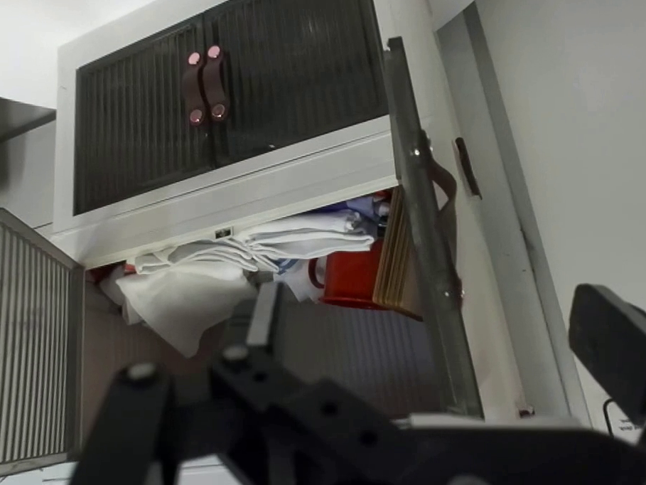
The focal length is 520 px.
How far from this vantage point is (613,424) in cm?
61.9

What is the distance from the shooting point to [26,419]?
0.455m

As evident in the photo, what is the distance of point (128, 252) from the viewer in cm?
55.6

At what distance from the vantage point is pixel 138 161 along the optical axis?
0.577m

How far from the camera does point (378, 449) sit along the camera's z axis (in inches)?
3.24

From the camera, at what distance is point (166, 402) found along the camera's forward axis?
0.325 ft

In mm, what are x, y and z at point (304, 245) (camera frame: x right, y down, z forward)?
(-18, 3, 518)

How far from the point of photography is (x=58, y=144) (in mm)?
635

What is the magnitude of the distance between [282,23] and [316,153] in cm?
16.4

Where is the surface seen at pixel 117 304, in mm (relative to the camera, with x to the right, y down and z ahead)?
(-254, 76, 648)

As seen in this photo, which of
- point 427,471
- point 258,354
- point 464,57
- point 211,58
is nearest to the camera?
point 427,471

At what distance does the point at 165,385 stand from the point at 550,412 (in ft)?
2.151

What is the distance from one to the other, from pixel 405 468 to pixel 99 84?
0.669m

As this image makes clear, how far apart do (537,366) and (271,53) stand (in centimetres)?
50.0

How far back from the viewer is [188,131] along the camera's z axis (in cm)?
55.5

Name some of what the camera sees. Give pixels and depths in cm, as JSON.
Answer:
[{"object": "red mug", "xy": [351, 274], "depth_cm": 52.0}]

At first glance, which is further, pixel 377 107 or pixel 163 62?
pixel 163 62

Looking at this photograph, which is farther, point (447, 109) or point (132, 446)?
point (447, 109)
